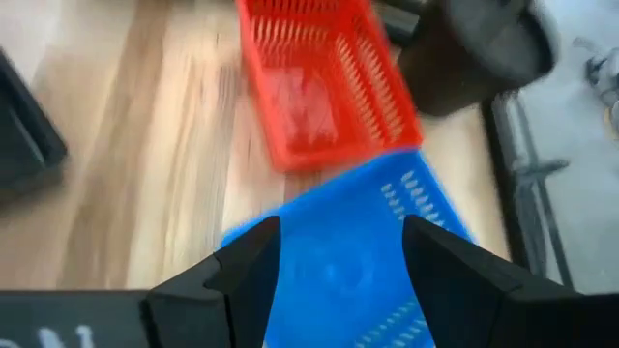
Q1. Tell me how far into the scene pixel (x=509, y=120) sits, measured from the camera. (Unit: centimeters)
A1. 34.2 cm.

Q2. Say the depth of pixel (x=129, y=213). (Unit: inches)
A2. 7.9 in.

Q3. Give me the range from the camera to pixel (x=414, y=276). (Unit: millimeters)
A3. 96 mm.

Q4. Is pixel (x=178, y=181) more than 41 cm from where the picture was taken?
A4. No.

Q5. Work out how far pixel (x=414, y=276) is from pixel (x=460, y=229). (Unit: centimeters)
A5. 14.6 cm.

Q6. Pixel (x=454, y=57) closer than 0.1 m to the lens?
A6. No.

